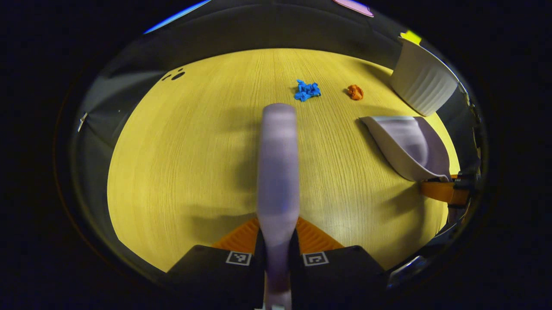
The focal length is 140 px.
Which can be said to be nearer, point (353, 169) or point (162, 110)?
point (353, 169)

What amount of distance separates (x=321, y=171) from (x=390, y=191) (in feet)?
0.40

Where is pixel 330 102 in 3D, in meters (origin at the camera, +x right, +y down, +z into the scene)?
(0.098, -0.112, 0.215)

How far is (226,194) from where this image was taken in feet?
0.52

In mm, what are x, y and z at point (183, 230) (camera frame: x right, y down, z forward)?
(-133, 120, 138)

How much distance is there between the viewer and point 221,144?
187 mm

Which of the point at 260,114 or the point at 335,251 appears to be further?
the point at 260,114

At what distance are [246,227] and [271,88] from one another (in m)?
0.25

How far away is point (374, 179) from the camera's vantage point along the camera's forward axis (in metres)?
0.16

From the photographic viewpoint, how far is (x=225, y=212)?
5.92 inches

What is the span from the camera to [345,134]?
188mm

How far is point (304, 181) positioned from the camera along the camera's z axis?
0.537ft

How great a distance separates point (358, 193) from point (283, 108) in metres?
0.15

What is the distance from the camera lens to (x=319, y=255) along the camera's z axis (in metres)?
0.06

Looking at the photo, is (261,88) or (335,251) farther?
(261,88)

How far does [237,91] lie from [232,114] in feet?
0.22

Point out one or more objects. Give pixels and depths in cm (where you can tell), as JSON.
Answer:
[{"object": "garbage bin", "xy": [422, 82]}, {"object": "lilac plastic broom", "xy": [278, 172], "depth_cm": 11.0}]

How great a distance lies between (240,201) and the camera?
15.6cm
